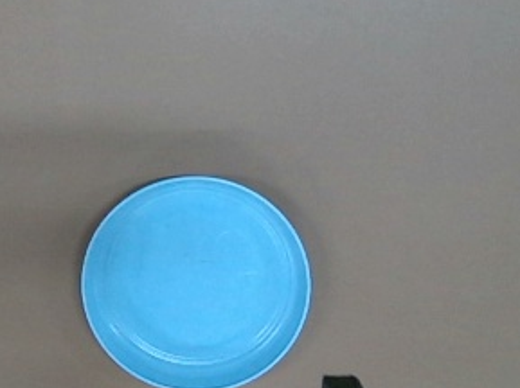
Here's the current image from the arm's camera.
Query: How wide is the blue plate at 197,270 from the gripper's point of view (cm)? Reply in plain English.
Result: Width-wise, the blue plate at 197,270 comes in at 19.8 cm.
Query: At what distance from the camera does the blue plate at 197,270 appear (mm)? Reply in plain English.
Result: The blue plate at 197,270 appears at a camera distance of 622 mm.
